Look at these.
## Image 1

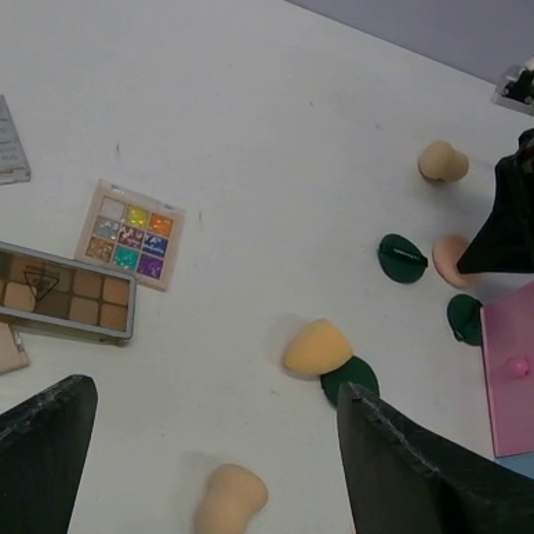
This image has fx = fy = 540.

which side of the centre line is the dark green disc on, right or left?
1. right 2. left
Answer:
1
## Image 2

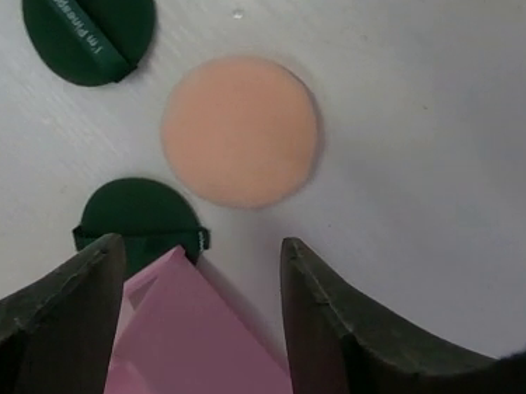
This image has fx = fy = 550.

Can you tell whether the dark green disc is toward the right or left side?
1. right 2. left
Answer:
2
